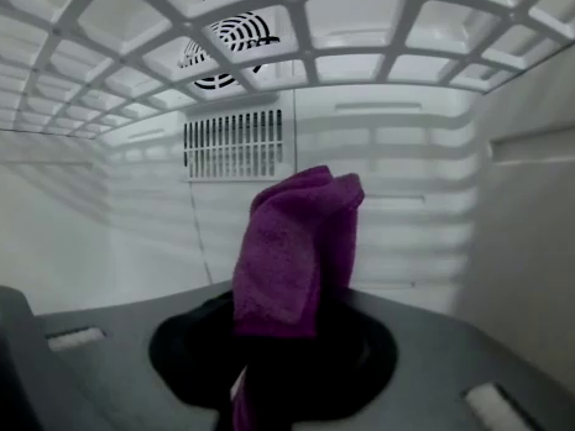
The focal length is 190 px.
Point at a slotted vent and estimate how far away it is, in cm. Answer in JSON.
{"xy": [236, 145], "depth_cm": 13.4}
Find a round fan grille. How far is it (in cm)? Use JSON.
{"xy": [244, 31], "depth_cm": 10.4}
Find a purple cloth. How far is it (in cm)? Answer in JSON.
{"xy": [299, 240], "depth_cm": 8.8}
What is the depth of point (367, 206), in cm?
10.9
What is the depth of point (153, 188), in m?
0.161
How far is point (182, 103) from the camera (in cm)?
11.5
